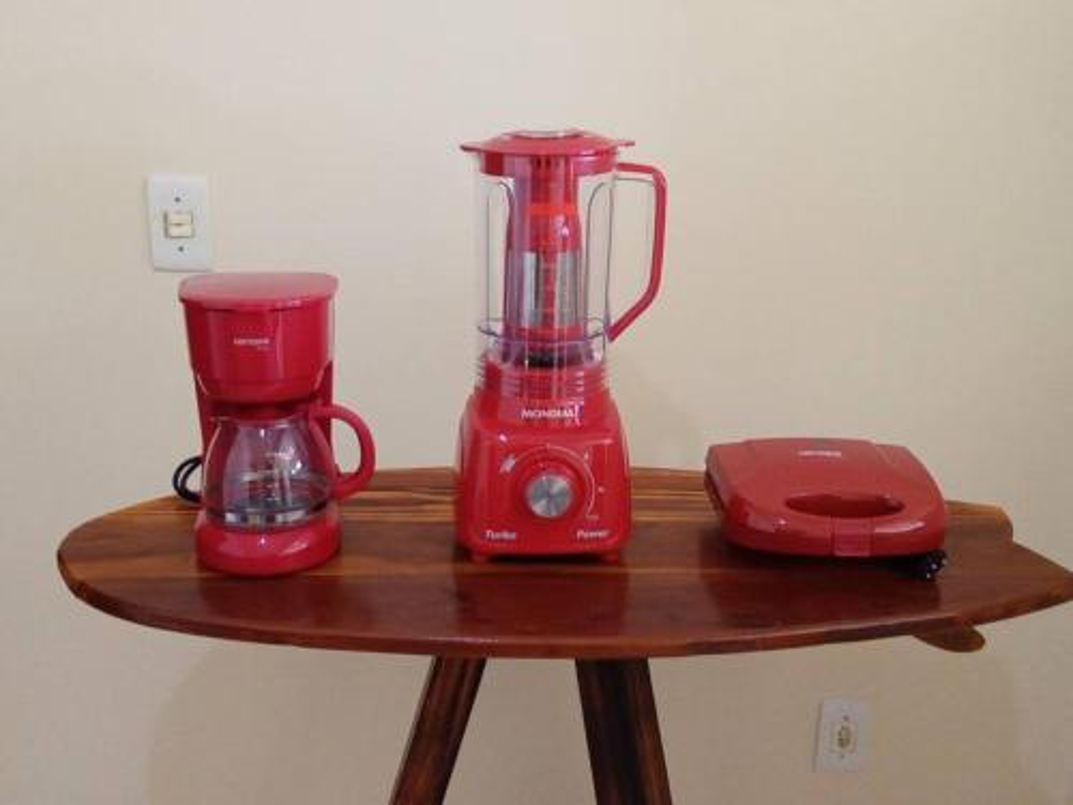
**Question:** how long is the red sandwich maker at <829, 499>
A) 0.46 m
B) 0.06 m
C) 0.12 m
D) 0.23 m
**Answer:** D

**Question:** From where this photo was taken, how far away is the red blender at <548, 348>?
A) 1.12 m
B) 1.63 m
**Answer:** B

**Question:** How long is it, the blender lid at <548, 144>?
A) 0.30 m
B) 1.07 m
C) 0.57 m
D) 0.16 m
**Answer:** D

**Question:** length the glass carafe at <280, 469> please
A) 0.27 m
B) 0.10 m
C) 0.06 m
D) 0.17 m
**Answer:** D

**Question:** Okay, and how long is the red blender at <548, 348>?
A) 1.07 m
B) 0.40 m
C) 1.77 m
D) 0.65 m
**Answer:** B

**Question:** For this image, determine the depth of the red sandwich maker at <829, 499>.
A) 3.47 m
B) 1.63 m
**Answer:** B

